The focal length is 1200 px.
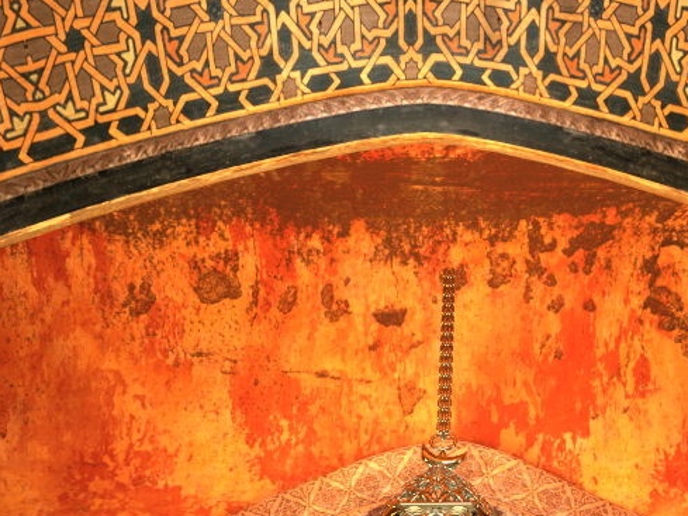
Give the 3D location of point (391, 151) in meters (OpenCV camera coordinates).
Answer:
(0.20, -0.43, 4.88)

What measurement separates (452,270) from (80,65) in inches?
87.4

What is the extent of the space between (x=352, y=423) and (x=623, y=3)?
269cm

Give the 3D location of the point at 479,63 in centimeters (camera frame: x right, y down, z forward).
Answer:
(42, -61, 374)

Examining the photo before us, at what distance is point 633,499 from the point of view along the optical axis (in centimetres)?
525

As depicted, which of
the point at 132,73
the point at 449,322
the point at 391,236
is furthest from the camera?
the point at 391,236

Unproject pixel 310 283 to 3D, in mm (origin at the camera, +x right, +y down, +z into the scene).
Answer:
(-136, 116, 5509)

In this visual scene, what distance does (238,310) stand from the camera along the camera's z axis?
5581mm

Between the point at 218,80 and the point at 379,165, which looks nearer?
the point at 218,80

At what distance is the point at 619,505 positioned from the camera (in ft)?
17.2

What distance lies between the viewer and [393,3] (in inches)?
144

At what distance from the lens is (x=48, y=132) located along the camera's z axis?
356cm

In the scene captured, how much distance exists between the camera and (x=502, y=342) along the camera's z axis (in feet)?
18.0

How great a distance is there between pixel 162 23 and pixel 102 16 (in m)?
0.17

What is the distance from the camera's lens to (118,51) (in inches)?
138

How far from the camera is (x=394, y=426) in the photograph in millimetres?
5471

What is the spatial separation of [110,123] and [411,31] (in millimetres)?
933

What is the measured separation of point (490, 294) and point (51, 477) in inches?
83.0

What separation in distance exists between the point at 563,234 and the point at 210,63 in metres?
2.20

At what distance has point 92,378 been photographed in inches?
223

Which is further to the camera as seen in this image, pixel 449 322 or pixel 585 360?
pixel 585 360

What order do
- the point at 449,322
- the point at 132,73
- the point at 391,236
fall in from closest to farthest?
the point at 132,73 → the point at 449,322 → the point at 391,236
